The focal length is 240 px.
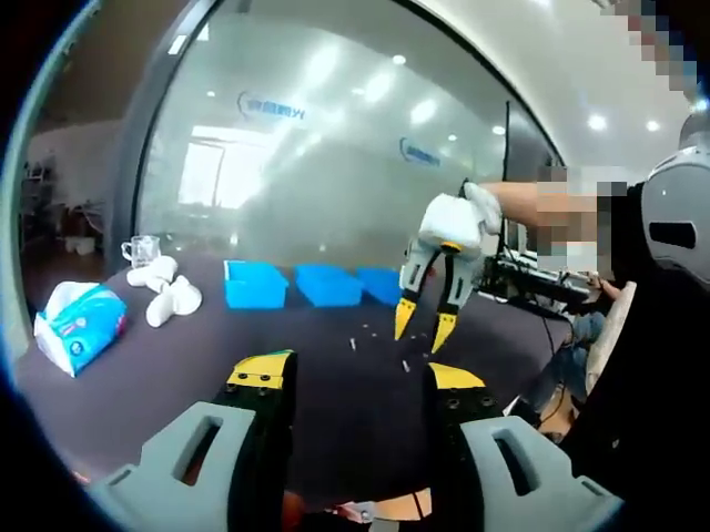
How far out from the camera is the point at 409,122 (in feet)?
2.907

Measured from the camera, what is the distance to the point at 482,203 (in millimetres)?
211

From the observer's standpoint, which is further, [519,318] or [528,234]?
[528,234]

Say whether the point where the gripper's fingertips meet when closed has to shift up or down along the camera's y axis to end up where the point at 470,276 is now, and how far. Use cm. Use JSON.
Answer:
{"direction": "up", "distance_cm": 2.6}

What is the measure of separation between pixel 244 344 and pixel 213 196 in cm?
53.9

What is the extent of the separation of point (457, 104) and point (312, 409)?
139.6 cm

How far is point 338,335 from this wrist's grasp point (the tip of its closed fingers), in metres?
0.252

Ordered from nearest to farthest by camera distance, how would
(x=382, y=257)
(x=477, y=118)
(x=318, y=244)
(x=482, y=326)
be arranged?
(x=482, y=326) → (x=318, y=244) → (x=382, y=257) → (x=477, y=118)

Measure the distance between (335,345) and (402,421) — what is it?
164mm

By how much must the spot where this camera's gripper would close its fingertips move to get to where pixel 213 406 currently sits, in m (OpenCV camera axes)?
(-0.046, -0.002, -0.071)

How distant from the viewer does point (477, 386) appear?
0.075 meters

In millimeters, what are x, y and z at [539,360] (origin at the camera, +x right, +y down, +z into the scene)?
(329, 192, 308)

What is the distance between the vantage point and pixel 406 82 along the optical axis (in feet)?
2.736

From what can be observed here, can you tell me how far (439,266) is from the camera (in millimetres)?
1138

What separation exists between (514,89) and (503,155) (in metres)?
0.829

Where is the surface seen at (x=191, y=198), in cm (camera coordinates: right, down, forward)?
(-52.4, -17.8, 56.9)

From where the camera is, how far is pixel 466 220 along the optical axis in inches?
8.47

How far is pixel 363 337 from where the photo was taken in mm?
365

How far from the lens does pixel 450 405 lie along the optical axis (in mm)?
67

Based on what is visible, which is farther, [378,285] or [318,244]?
[318,244]

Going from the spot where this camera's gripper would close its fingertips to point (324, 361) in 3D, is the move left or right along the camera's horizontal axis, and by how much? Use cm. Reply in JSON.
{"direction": "left", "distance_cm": 4.5}

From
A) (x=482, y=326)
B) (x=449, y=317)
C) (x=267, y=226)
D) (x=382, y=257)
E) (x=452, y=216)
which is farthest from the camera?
(x=382, y=257)

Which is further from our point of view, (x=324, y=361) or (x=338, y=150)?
(x=338, y=150)

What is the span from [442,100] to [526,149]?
0.490 metres

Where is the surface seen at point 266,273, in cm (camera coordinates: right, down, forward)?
(-22.1, 3.9, 51.8)

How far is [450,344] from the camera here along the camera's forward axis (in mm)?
373

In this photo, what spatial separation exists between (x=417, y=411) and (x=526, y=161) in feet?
3.381
